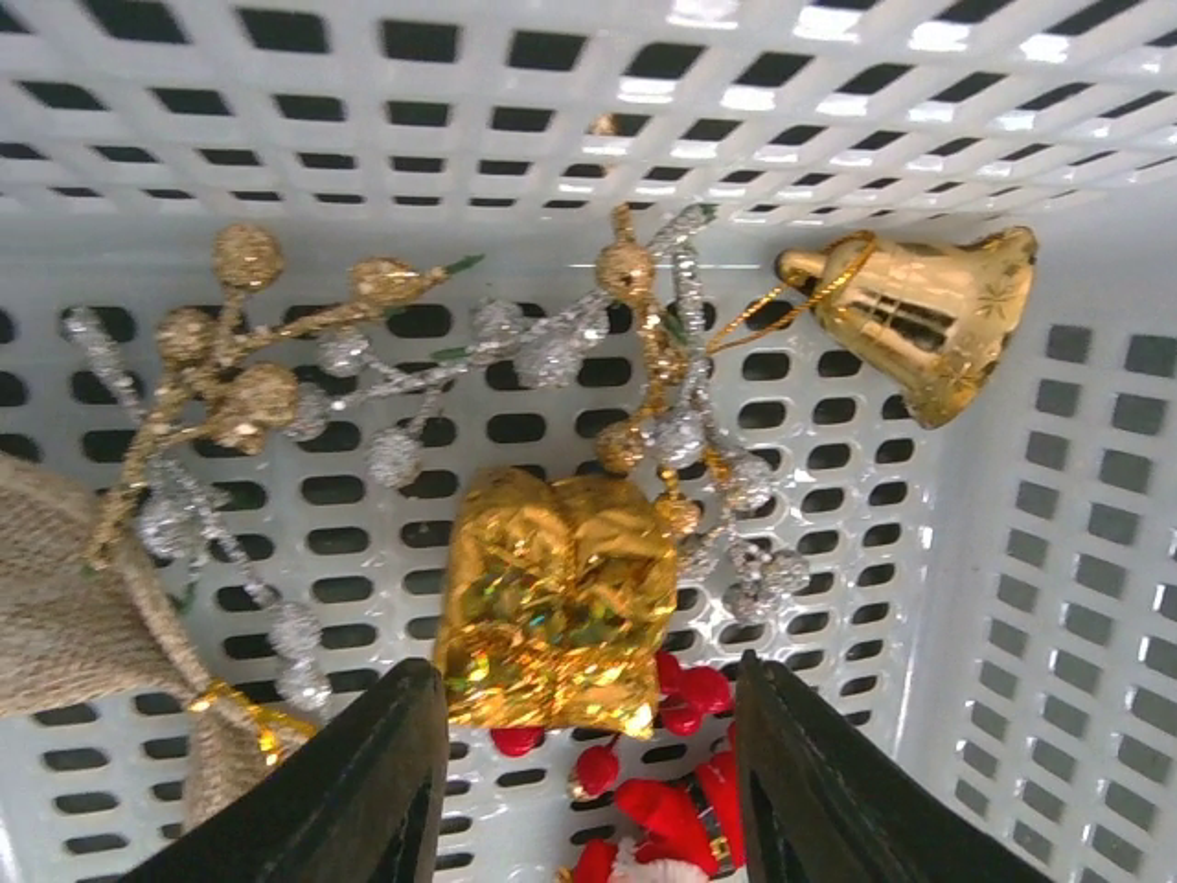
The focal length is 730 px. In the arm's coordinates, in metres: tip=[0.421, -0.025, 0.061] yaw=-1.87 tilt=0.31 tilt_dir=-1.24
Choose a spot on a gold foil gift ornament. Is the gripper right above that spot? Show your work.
Gold foil gift ornament: at (561, 569)
Where the gripper would land: (577, 653)
Offset right in the picture ≈ -0.001 m
Offset up in the picture ≈ 0.011 m
Picture right, in the arm's axes = (cos(yaw), sin(yaw)) = (cos(-1.87), sin(-1.87)) = (-0.295, -0.956)
Picture up, in the arm's axes = (-sin(yaw), cos(yaw)) = (0.956, -0.295)
Move = offset right · picture right + offset up · picture up = -0.001 · (-0.295, -0.956) + 0.011 · (0.956, -0.295) = (0.011, -0.002) m
Goal = tip + move = (0.421, -0.025) + (0.011, -0.002) = (0.432, -0.027) m
Length of the move = √(0.011² + (-0.002)²) = 0.011 m
Lined up (within 0.02 m)? 0.011 < 0.02, so yes
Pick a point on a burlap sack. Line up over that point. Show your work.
Burlap sack: at (87, 635)
Where the gripper would land: (577, 653)
Offset right in the picture ≈ -0.071 m
Offset up in the picture ≈ 0.001 m
Picture right, in the arm's axes = (cos(yaw), sin(yaw)) = (cos(-1.87), sin(-1.87)) = (-0.295, -0.956)
Picture up, in the arm's axes = (-sin(yaw), cos(yaw)) = (0.956, -0.295)
Move = offset right · picture right + offset up · picture up = -0.071 · (-0.295, -0.956) + 0.001 · (0.956, -0.295) = (0.022, 0.068) m
Goal = tip + move = (0.421, -0.025) + (0.022, 0.068) = (0.443, 0.043) m
Length of the move = √(0.022² + 0.068²) = 0.071 m
Lined up before moving (within 0.02 m)? 0.071 ≥ 0.02, so no
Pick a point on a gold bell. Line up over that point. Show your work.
Gold bell: at (925, 311)
Where the gripper would land: (577, 653)
Offset right in the picture ≈ 0.060 m
Offset up in the picture ≈ 0.048 m
Picture right, in the arm's axes = (cos(yaw), sin(yaw)) = (cos(-1.87), sin(-1.87)) = (-0.295, -0.956)
Picture up, in the arm's axes = (-sin(yaw), cos(yaw)) = (0.956, -0.295)
Move = offset right · picture right + offset up · picture up = 0.060 · (-0.295, -0.956) + 0.048 · (0.956, -0.295) = (0.028, -0.072) m
Goal = tip + move = (0.421, -0.025) + (0.028, -0.072) = (0.449, -0.097) m
Length of the move = √(0.028² + (-0.072)²) = 0.077 m
Lined up before moving (within 0.02 m)? 0.077 ≥ 0.02, so no
